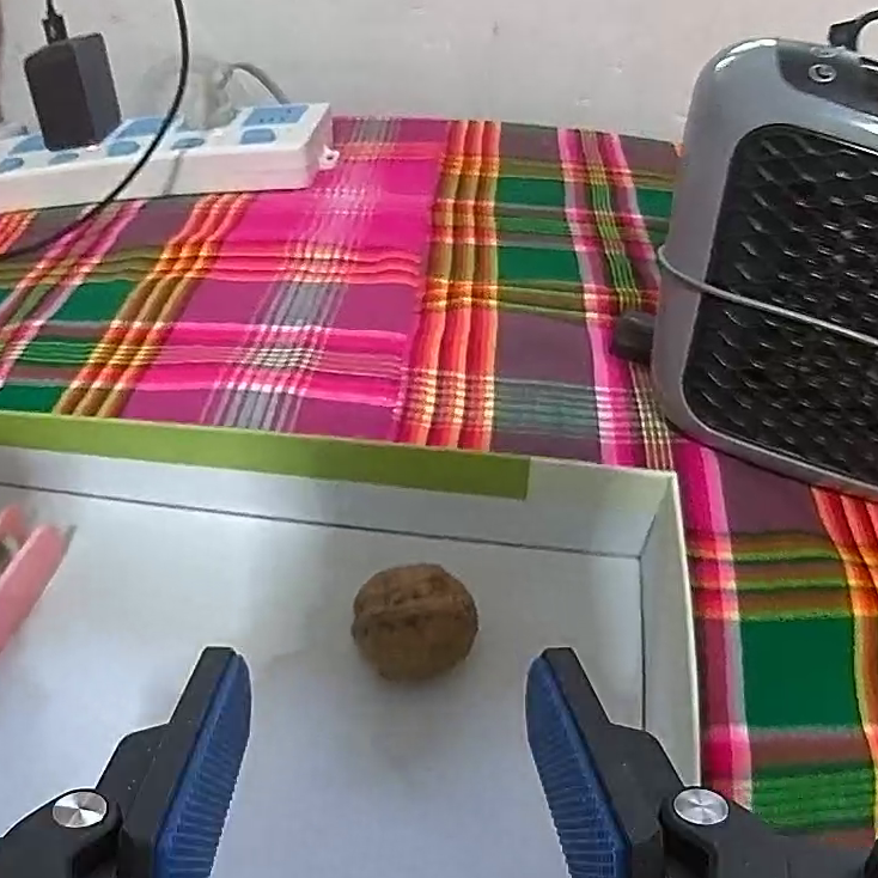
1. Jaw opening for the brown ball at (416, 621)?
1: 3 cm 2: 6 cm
1
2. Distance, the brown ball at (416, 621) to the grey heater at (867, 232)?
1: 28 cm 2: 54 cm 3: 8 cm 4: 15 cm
4
